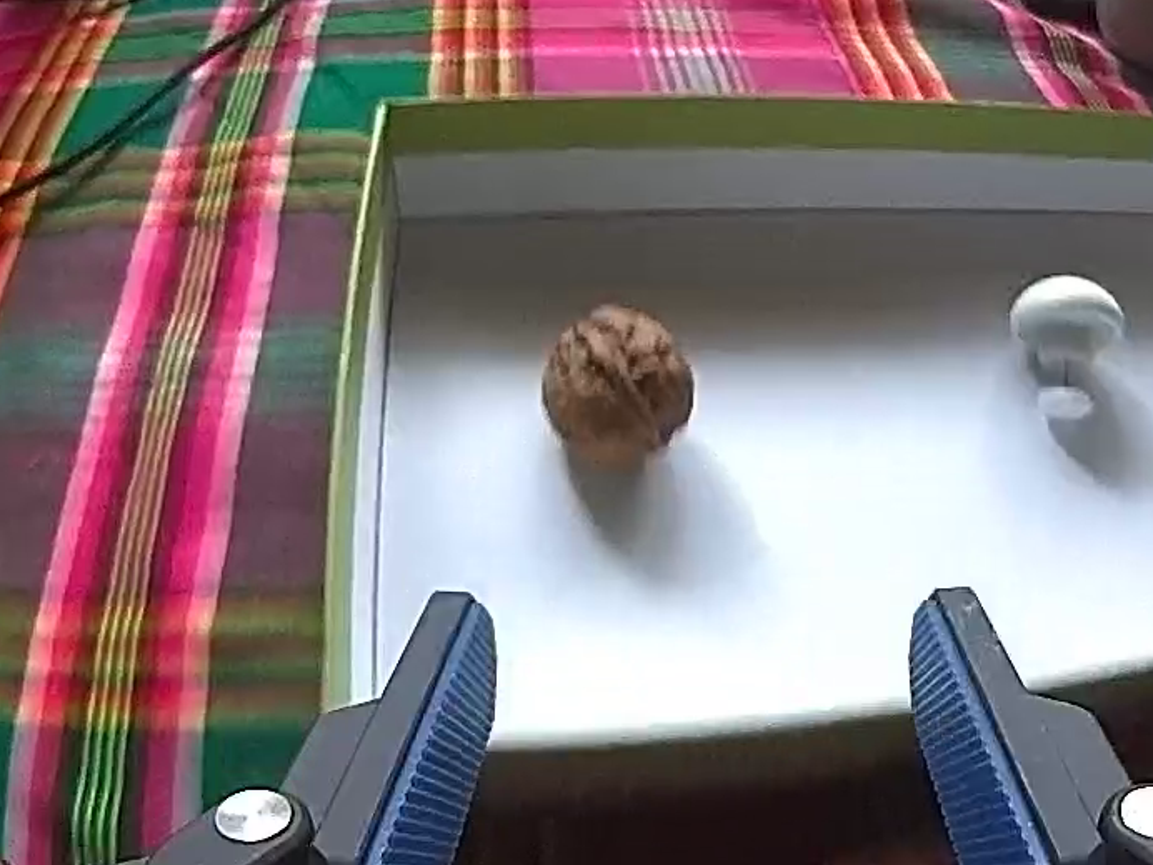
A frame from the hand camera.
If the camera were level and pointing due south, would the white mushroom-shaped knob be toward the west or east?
west
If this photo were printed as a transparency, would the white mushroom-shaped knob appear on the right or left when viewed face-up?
right
